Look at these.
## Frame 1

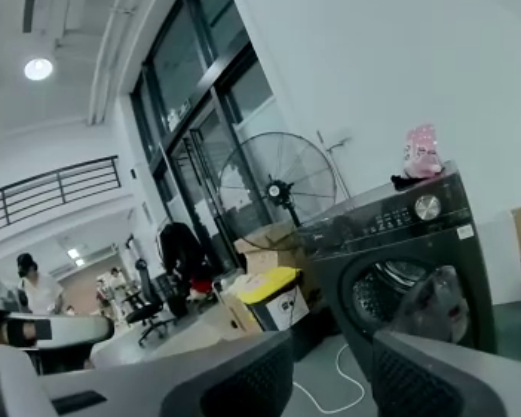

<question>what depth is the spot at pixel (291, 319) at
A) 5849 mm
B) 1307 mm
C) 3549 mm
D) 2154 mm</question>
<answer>B)</answer>
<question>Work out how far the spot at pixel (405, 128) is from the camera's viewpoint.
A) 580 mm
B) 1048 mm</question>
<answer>B)</answer>
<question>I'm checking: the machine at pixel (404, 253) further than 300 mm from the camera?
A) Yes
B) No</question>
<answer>A)</answer>
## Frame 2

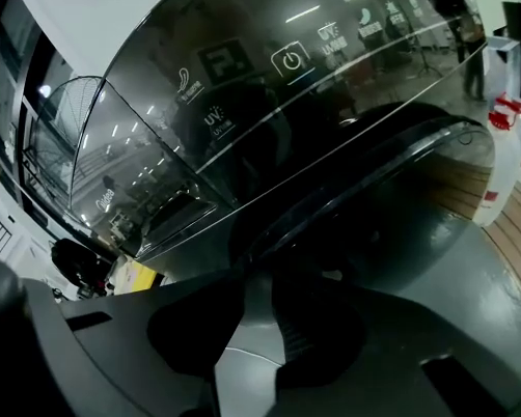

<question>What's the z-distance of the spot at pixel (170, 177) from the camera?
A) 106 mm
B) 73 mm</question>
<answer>A)</answer>
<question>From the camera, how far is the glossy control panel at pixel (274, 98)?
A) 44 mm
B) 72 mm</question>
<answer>B)</answer>
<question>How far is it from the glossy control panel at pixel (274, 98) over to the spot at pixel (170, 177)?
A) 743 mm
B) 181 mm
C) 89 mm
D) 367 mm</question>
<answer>C)</answer>
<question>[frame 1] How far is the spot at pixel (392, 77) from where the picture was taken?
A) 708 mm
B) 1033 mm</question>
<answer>B)</answer>
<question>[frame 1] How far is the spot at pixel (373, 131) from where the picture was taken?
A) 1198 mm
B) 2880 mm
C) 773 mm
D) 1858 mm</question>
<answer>A)</answer>
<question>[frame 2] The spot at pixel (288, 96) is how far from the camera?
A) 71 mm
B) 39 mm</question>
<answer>A)</answer>
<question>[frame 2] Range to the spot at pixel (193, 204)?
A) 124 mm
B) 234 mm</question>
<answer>A)</answer>
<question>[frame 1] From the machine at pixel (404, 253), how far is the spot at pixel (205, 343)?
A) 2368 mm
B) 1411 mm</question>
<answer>A)</answer>
